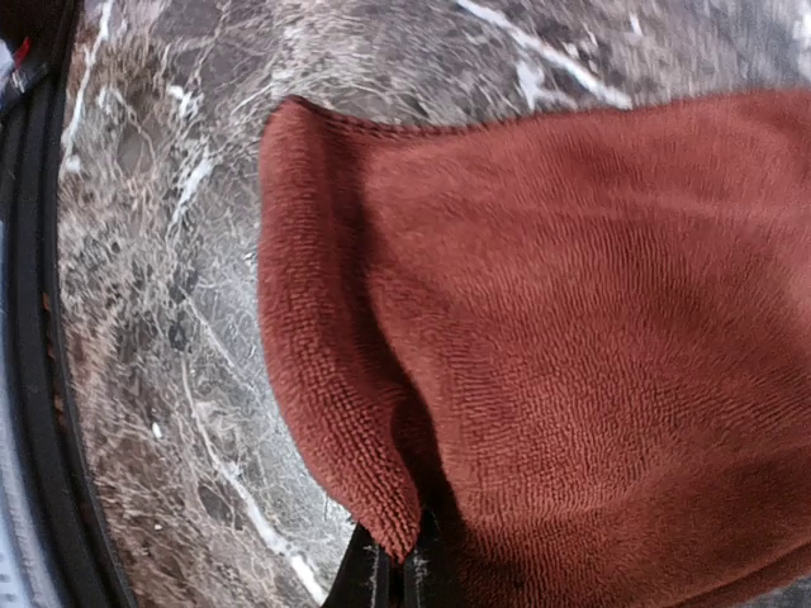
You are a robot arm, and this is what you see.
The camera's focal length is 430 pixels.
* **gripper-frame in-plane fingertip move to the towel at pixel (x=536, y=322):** 4 cm right; 4 cm up.
